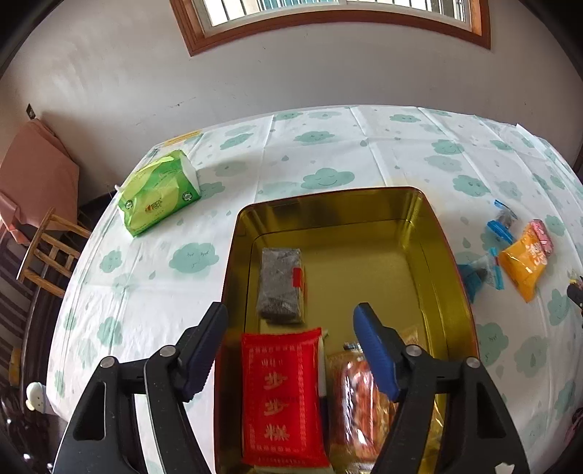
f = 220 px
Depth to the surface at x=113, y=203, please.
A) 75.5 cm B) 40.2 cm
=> B
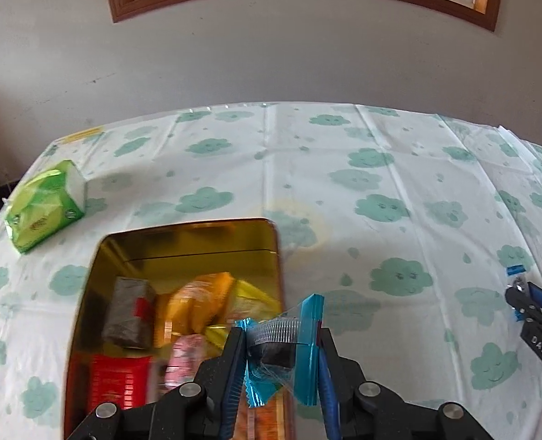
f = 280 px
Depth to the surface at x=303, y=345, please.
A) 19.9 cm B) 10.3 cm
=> B
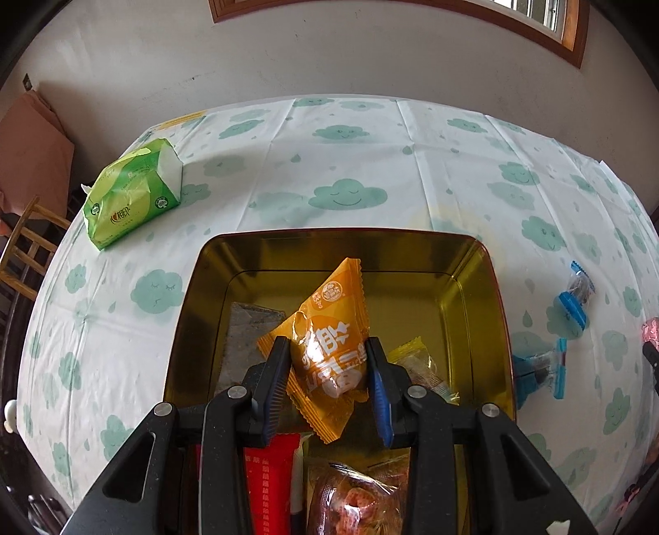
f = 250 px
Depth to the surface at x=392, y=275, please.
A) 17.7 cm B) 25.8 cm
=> A
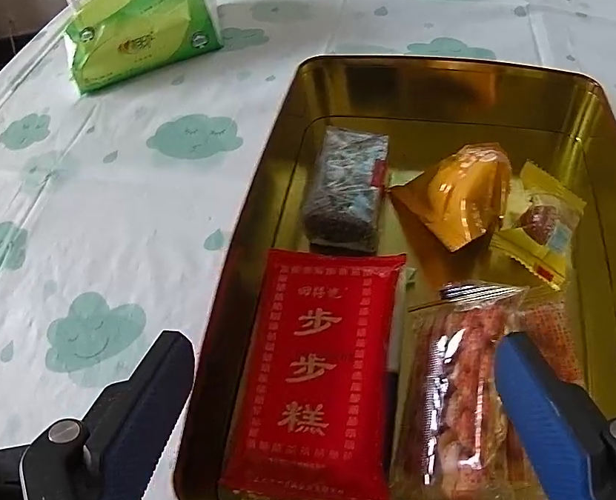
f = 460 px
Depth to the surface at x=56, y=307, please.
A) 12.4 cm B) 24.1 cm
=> B
